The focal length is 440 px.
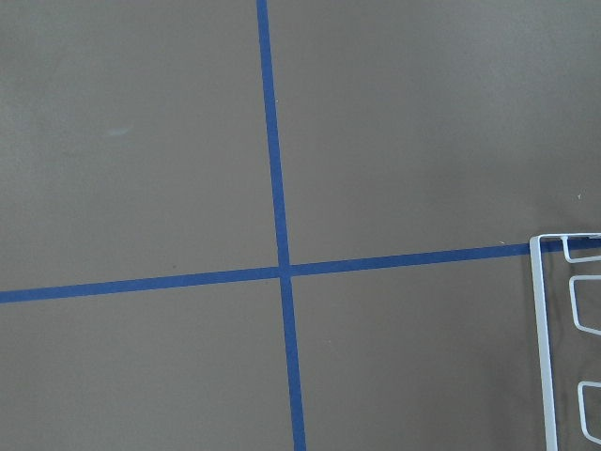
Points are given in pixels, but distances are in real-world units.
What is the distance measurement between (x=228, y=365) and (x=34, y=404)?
0.169 m

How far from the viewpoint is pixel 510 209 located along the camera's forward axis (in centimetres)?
39.7

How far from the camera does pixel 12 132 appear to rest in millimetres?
402

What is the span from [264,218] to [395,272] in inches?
5.00

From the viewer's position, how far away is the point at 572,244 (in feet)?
1.283

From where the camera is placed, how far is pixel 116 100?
407mm

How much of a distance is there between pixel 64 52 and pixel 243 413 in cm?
37.3

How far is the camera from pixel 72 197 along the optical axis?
1.294 feet

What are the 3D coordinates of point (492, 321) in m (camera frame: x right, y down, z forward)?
(0.169, 0.083, 0.383)

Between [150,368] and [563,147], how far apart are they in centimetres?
42.5

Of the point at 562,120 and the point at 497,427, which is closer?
the point at 497,427

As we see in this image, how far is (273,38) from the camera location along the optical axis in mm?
417

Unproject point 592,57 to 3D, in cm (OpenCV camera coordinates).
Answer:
(28.2, -16.4, 41.9)

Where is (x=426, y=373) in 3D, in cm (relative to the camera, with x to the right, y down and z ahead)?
(10.9, 12.6, 37.7)

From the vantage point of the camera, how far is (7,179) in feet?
1.298

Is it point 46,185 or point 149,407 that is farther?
point 46,185

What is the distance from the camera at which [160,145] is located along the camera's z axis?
0.402 metres

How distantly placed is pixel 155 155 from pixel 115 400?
217 mm

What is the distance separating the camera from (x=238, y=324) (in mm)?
381

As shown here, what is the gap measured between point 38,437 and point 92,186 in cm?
22.0

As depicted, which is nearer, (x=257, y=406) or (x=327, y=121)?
(x=257, y=406)
